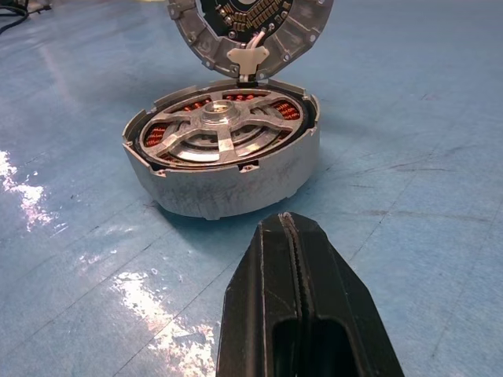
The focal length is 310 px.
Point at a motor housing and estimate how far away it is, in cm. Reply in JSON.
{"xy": [227, 169], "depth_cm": 12.3}
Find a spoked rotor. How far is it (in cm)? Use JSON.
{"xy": [221, 128], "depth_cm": 15.3}
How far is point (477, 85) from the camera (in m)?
0.212
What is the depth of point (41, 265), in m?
0.141
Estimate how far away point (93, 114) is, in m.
0.262
